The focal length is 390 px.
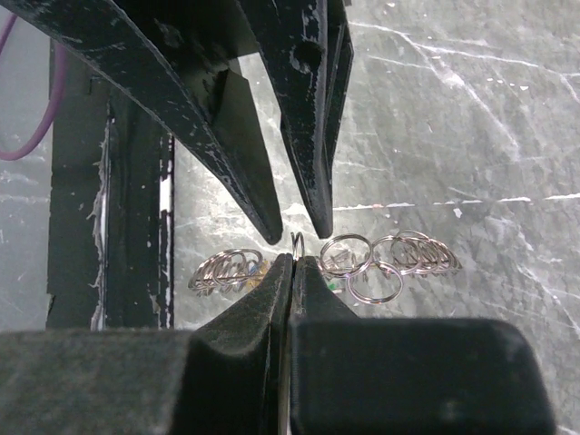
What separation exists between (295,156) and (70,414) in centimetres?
10.3

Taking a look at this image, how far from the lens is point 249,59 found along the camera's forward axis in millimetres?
378

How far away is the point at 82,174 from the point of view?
1.252 feet

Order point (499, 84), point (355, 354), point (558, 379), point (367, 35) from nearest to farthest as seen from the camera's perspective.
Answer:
1. point (355, 354)
2. point (558, 379)
3. point (499, 84)
4. point (367, 35)

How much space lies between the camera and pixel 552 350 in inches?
12.20

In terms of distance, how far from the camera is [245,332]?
77 mm

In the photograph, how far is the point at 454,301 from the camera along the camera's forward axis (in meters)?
0.325

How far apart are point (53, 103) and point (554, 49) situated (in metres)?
0.475

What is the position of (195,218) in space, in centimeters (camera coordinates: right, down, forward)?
(-8.6, 0.1, 36.6)

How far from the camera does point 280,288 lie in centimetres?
10.7

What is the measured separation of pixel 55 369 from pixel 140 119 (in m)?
0.387

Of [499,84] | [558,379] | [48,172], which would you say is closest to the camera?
[558,379]

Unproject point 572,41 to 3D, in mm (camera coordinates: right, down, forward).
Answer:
(255, -159, 337)

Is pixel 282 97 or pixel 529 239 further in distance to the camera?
pixel 529 239

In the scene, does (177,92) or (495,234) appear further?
(495,234)

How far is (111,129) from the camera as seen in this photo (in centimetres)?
38.4

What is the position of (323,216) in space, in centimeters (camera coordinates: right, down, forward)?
(1.3, 0.0, 14.8)

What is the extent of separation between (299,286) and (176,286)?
0.276 m

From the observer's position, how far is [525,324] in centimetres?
31.5

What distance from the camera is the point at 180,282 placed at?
36.1cm

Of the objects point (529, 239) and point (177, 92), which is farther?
point (529, 239)

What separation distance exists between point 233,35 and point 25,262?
1.131ft

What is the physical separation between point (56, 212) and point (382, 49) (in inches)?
13.44
